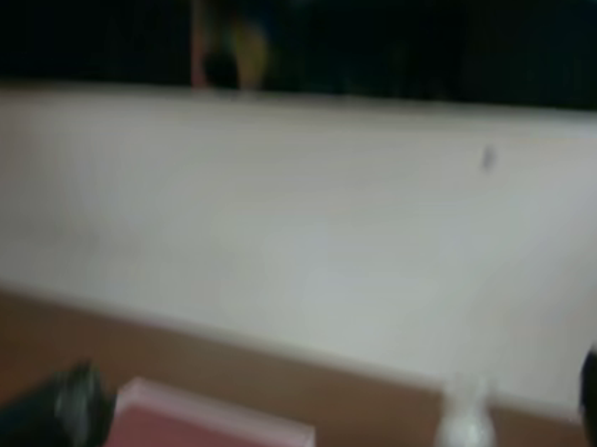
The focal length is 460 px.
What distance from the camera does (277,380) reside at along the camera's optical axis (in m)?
0.662

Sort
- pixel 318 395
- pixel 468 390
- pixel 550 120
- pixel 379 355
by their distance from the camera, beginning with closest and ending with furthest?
pixel 468 390, pixel 550 120, pixel 318 395, pixel 379 355

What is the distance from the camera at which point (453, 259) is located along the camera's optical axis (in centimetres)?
62.9

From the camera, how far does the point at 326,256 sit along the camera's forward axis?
69.4 centimetres

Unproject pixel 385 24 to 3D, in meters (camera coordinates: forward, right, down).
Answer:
(0.598, 0.115, -0.262)

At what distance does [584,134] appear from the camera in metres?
0.543

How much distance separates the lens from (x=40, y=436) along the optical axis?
0.077 m

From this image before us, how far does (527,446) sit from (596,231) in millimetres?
277

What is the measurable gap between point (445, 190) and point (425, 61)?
0.171 m

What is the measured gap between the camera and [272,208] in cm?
71.1

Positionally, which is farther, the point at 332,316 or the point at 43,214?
the point at 43,214

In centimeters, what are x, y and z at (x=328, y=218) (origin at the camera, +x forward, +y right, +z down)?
(68.3, 4.5, -0.8)

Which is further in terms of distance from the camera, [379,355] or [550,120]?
[379,355]

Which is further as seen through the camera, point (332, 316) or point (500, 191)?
point (332, 316)

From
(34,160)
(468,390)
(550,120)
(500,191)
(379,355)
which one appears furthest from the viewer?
(34,160)

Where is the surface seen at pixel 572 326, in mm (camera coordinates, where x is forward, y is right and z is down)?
(590, 361, 137)

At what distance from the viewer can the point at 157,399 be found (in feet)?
1.489

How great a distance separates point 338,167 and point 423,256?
0.576 feet

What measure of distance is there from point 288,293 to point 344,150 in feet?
0.793

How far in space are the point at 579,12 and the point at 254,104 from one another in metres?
0.436

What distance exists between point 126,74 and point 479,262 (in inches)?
24.33

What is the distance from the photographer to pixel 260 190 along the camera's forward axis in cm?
71.3

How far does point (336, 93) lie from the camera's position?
25.17 inches
